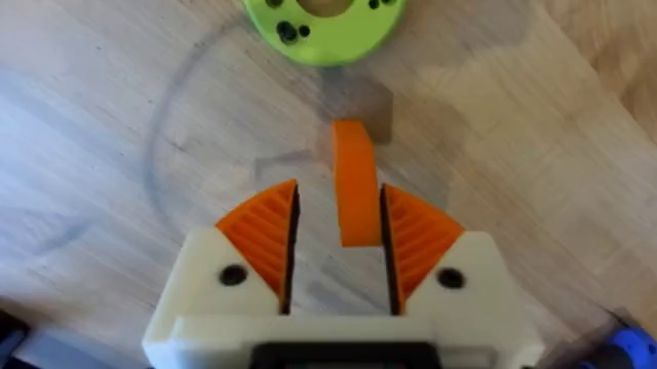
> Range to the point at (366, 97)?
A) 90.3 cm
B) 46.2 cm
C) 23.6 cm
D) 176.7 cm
C) 23.6 cm
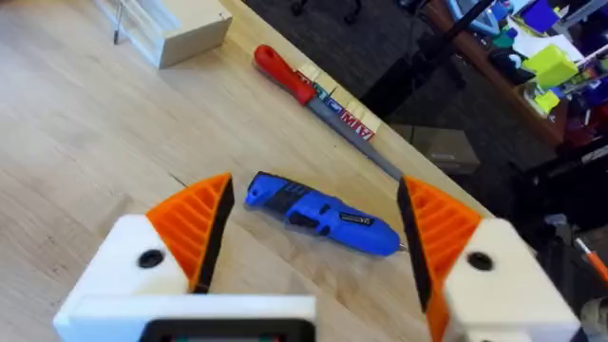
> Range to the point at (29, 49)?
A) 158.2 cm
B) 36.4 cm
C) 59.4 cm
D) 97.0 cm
B) 36.4 cm
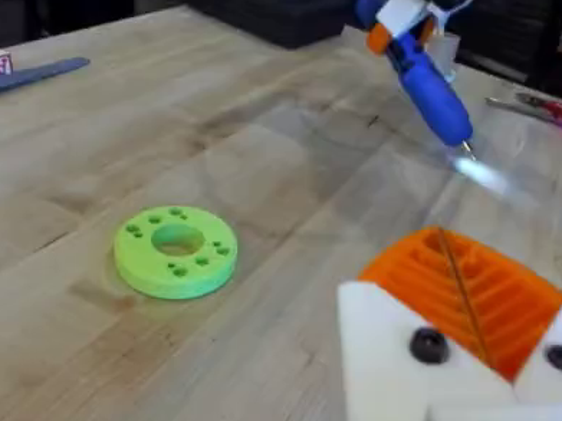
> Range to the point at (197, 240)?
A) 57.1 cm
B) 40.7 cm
B) 40.7 cm
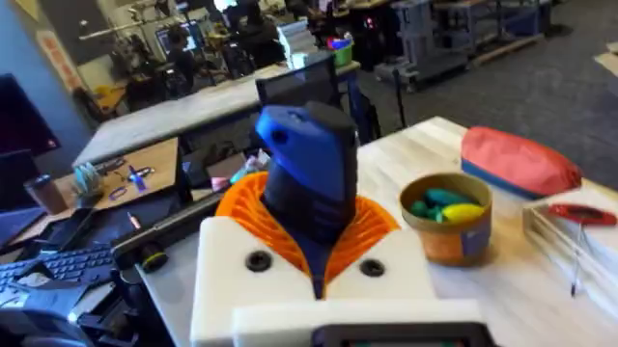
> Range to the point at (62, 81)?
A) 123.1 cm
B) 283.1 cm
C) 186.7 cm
B) 283.1 cm
